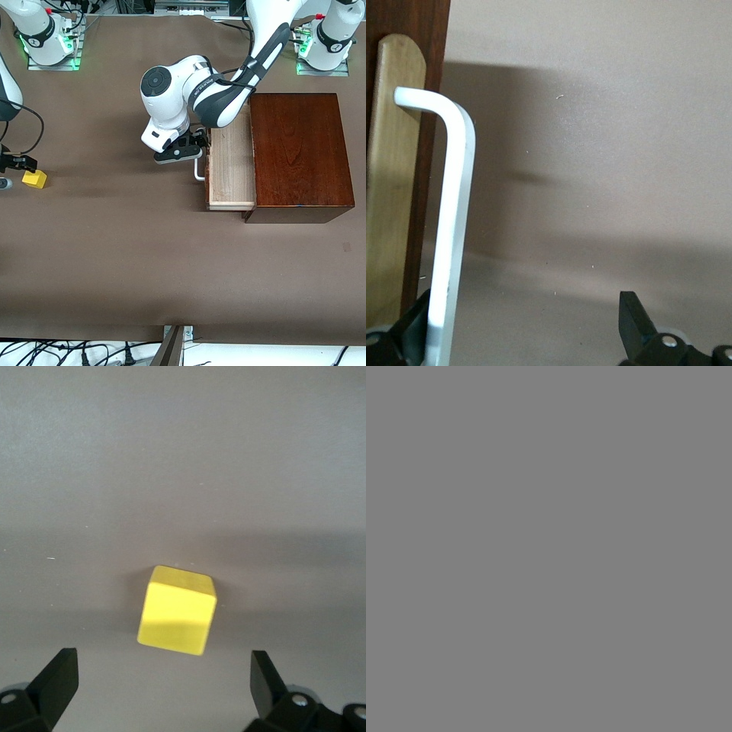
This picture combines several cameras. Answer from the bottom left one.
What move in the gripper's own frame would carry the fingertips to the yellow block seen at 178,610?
0.5 centimetres right, 1.1 centimetres up, 5.0 centimetres forward
